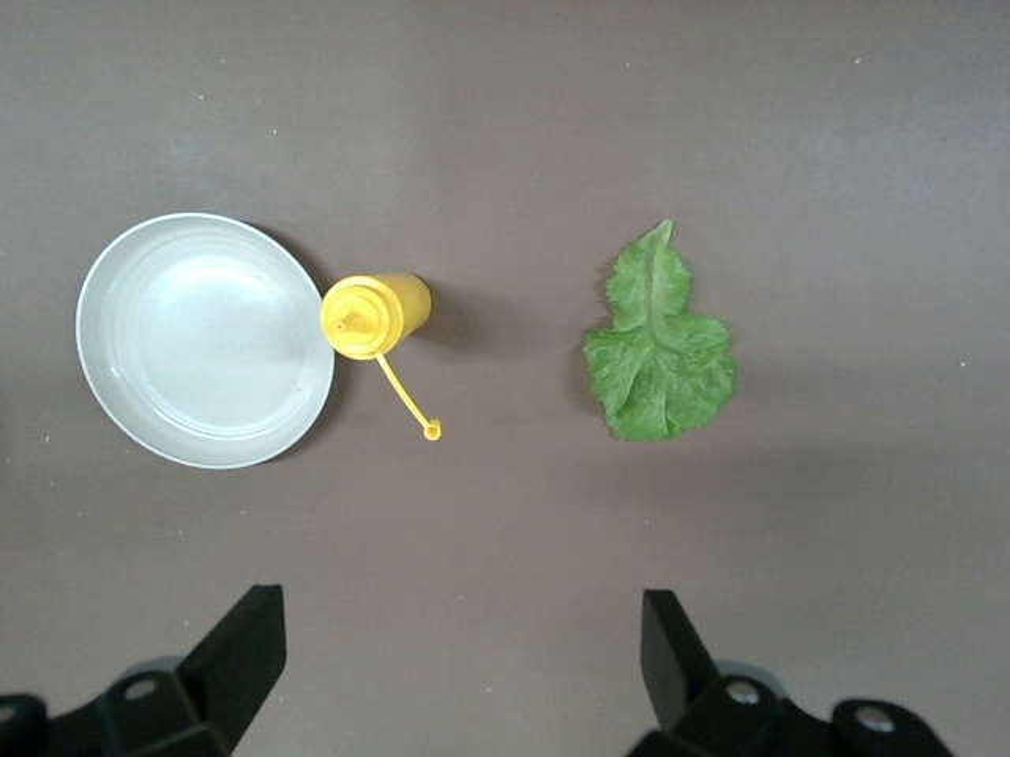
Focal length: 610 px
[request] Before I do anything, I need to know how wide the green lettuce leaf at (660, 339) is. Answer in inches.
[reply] 4 in
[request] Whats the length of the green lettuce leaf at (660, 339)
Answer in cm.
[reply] 14 cm
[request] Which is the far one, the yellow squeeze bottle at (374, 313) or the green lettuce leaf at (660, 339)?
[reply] the green lettuce leaf
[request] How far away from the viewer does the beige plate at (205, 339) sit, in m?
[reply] 0.48 m
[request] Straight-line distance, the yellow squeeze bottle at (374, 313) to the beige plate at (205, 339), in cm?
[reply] 22 cm
